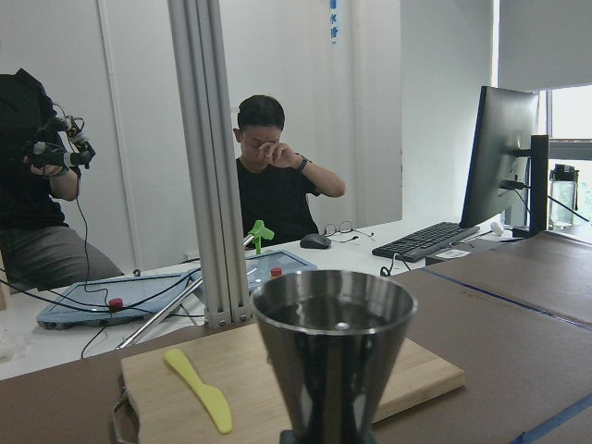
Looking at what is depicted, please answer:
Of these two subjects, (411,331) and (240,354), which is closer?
(240,354)

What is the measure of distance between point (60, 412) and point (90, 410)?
0.032 m

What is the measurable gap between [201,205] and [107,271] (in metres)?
0.865

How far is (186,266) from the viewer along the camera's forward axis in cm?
129.5

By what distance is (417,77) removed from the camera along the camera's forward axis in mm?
2376

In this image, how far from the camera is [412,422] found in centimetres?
41.8

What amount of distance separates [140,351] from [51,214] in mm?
1067

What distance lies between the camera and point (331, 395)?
0.115 metres

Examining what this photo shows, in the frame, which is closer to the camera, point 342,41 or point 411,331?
point 411,331

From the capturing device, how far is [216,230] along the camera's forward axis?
2.013ft

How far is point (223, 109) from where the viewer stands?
57.8 centimetres

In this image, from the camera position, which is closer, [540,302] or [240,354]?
[240,354]

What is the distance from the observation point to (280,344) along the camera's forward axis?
11.2 cm

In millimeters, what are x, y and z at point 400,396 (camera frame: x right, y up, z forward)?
(104, -172, 431)

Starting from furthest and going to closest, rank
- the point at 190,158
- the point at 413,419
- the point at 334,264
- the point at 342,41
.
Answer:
1. the point at 342,41
2. the point at 334,264
3. the point at 190,158
4. the point at 413,419

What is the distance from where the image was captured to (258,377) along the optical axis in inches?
18.68

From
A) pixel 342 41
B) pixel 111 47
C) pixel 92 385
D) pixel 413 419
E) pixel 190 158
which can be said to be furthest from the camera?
pixel 342 41

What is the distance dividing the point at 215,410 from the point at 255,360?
98 millimetres

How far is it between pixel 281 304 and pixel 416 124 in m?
2.452

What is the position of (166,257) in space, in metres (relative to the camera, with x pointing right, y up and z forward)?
(-0.766, -0.196, 2.530)

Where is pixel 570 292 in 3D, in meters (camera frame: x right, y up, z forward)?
(0.457, -0.114, 0.716)

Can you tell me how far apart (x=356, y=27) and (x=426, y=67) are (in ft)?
1.615

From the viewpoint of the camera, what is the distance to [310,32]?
9.104 ft
